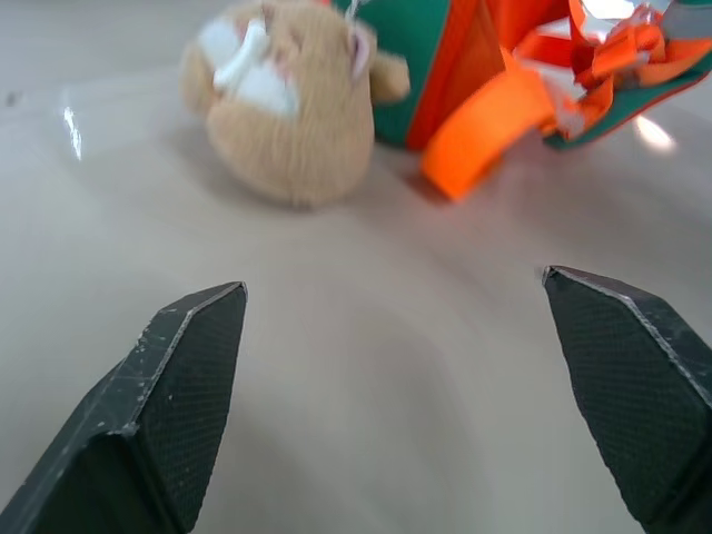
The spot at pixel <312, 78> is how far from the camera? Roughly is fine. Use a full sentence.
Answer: The camera depth at the spot at pixel <312, 78> is 17 centimeters.
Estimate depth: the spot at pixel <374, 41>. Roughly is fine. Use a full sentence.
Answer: The estimated depth of the spot at pixel <374, 41> from the camera is 18 centimeters.
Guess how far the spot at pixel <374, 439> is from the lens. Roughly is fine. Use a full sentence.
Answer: From the lens, the spot at pixel <374, 439> is about 12 centimeters away.
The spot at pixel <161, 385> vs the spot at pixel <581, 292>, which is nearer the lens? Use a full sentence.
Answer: In this photo, of the spot at pixel <161, 385> and the spot at pixel <581, 292>, the one closer to the camera is the spot at pixel <161, 385>.
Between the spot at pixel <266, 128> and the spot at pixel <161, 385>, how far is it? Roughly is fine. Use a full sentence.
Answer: Between the spot at pixel <161, 385> and the spot at pixel <266, 128>, the distance is 13 centimeters.
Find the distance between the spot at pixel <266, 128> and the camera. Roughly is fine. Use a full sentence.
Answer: From the lens, the spot at pixel <266, 128> is about 17 centimeters away.
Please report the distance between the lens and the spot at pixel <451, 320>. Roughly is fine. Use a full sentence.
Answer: The distance between the lens and the spot at pixel <451, 320> is 16 centimeters.
